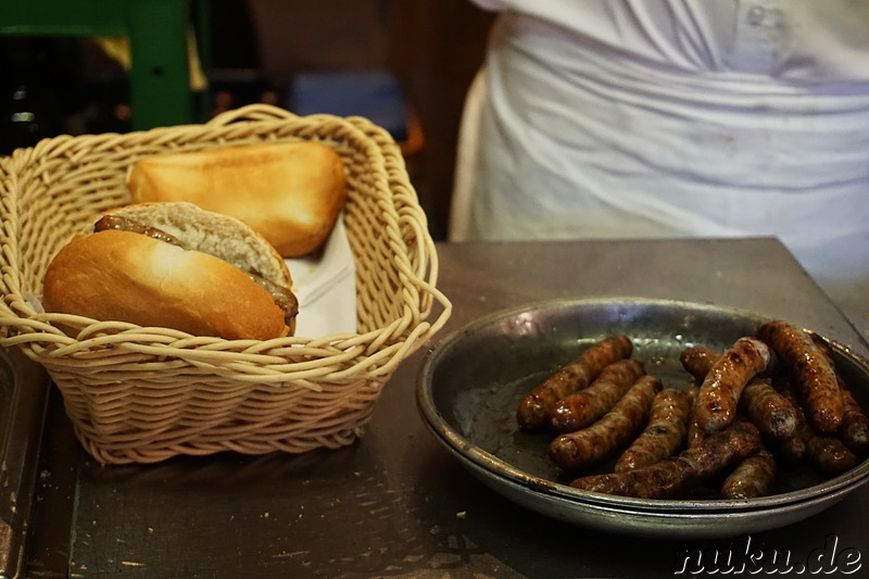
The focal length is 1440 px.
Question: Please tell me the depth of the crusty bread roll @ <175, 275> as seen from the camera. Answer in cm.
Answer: 62 cm

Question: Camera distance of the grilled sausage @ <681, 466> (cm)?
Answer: 60 cm

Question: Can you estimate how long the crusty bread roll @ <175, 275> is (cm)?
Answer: 10 cm

